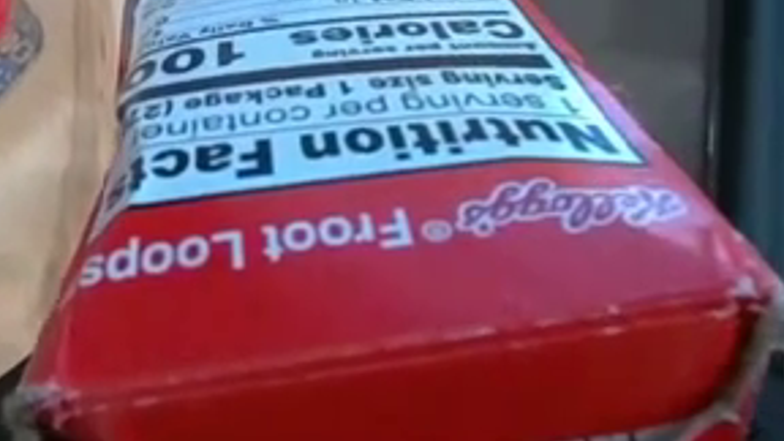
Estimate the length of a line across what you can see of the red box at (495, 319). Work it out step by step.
True size ≈ 3.8 cm
Endpoints: (97, 210), (751, 389)
Size in pixels = √((751 - 97)² + (389 - 210)²) = 678 px
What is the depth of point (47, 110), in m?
0.30
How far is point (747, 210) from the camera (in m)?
0.31
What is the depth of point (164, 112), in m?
0.06
